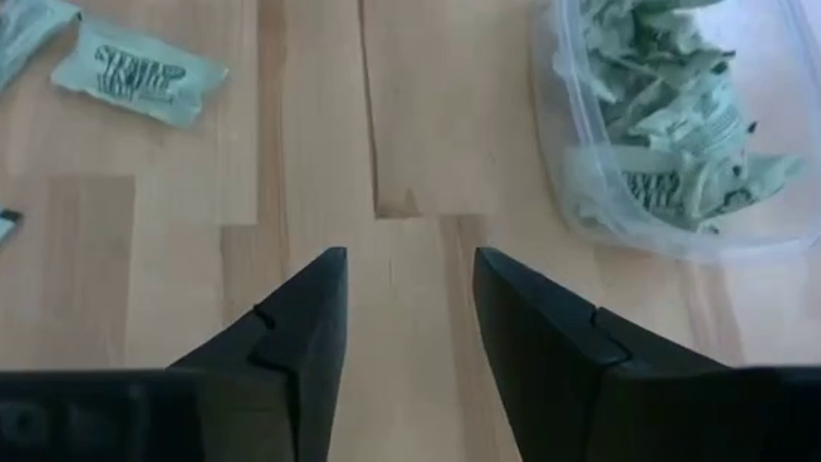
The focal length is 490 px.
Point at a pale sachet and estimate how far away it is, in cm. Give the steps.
Location: (125, 67)
Endpoints: (73, 50), (204, 95)
Apparent size = √((204 − 73)² + (95 − 50)²) = 139 px
True size ≈ 5.2 cm
Depth = focal length × true size / apparent size = 490 × 5.2 / 139 = 18.3 cm
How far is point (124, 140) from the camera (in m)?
0.18
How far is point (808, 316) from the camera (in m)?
0.20
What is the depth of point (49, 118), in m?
0.18
